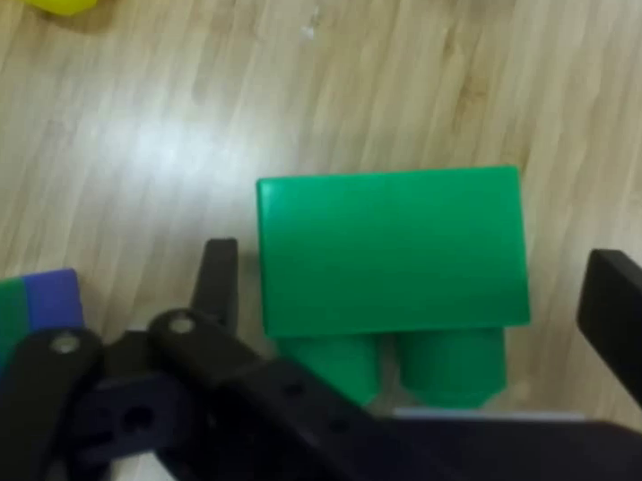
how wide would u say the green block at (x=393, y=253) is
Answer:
61 mm.
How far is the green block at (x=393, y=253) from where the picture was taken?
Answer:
151 mm.
